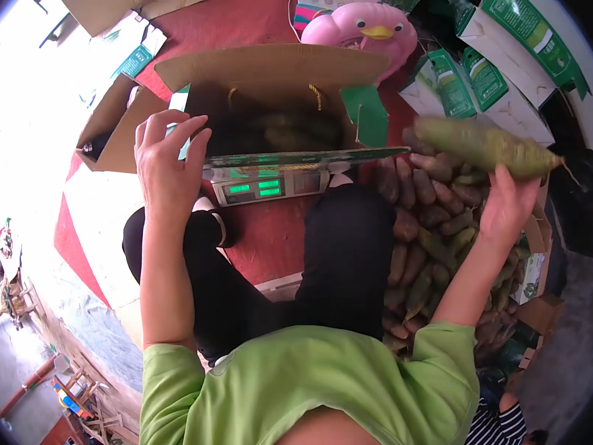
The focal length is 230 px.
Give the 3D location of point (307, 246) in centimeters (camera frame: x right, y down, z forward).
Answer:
(1.7, 3.7, 35.2)

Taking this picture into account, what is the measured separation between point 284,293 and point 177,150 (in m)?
0.438

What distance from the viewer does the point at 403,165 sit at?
0.667m

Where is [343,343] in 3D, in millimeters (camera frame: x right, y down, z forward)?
(67, 169, 282)

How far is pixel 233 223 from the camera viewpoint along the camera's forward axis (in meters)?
0.695

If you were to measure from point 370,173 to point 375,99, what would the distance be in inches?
14.44

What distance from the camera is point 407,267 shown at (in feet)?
2.284

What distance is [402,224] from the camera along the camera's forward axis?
0.657 m

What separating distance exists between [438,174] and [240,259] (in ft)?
2.393

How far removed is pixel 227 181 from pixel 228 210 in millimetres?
111

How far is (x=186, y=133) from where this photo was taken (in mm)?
197

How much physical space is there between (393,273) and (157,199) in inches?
28.10

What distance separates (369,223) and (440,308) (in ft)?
0.661

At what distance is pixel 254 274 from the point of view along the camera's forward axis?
2.357ft

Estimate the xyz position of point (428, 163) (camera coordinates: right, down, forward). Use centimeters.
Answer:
(44.9, -20.0, 66.0)

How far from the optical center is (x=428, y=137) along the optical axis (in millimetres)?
241

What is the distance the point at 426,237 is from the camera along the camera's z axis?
680mm

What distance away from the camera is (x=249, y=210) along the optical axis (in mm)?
691
